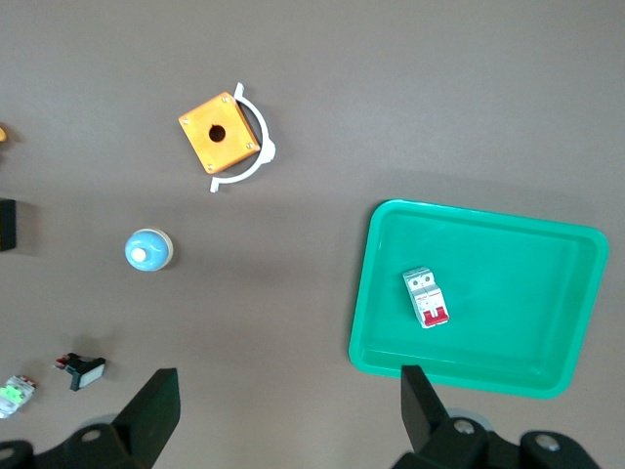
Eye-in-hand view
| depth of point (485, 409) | 23 in |
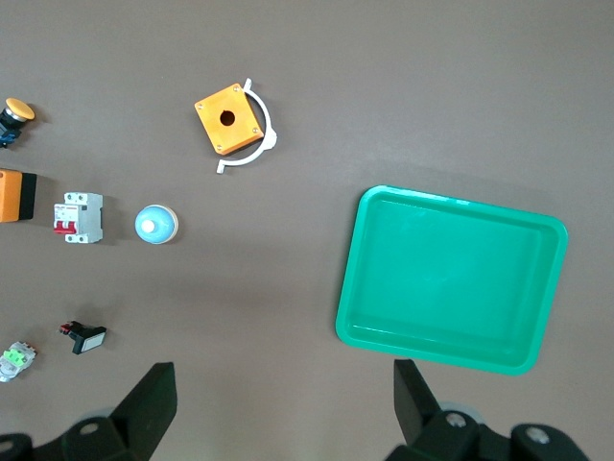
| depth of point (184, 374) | 25 in |
